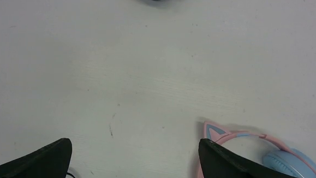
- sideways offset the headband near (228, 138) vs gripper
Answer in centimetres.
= right: 15.8
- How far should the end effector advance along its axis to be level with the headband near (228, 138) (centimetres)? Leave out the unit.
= 13.2
